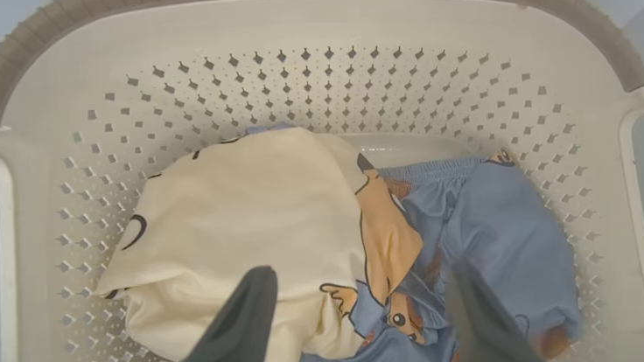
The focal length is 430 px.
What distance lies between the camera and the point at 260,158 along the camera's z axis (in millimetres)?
239

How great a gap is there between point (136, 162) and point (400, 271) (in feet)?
0.49

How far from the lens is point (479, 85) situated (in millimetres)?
239

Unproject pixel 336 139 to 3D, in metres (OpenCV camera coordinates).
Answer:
(0.009, -0.025, 0.266)

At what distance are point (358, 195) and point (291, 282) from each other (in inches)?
2.39

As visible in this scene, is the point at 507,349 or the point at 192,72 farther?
the point at 192,72

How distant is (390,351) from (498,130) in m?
0.15

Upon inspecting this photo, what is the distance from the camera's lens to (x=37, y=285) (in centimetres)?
18.3

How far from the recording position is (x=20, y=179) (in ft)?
0.59

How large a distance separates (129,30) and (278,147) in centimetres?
8.9

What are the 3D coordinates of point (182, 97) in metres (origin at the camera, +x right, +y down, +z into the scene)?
(-0.070, -0.042, 0.234)

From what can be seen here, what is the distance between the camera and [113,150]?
0.733 feet

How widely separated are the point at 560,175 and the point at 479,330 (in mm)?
178

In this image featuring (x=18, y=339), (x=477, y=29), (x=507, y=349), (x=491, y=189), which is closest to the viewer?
(x=507, y=349)

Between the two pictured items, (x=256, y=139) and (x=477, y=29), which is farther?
(x=256, y=139)

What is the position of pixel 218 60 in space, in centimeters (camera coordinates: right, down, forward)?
(-4.9, -5.8, 21.9)

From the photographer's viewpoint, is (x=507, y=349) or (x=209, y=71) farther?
(x=209, y=71)

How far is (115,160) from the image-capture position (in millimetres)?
227

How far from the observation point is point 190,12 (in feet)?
0.62

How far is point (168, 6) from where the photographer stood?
0.607 feet

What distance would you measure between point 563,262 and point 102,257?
0.757 ft

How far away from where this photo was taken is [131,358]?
8.90 inches

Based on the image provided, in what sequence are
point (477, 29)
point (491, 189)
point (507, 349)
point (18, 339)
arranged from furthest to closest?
point (491, 189) → point (477, 29) → point (18, 339) → point (507, 349)
